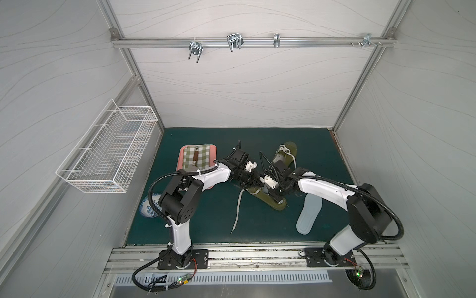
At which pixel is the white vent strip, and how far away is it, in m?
(270, 278), 0.713 m
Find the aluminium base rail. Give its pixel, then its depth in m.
(394, 257), 0.773 m
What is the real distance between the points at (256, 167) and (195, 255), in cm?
45.9
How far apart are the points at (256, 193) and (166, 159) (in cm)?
56.6
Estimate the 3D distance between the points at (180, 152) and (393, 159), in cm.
108.7
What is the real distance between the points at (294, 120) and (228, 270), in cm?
92.7
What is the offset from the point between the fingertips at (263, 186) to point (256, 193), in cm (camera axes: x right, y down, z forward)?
-3.3, 3.2, 0.5
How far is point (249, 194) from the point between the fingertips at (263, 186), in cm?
8.2
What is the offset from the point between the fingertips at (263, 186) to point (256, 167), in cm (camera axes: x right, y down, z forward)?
-3.2, -9.3, 1.6
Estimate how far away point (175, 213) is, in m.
0.493
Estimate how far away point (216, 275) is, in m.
0.721
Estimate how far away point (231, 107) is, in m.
1.146
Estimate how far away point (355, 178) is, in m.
1.061
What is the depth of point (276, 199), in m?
0.780
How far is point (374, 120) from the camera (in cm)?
91.4
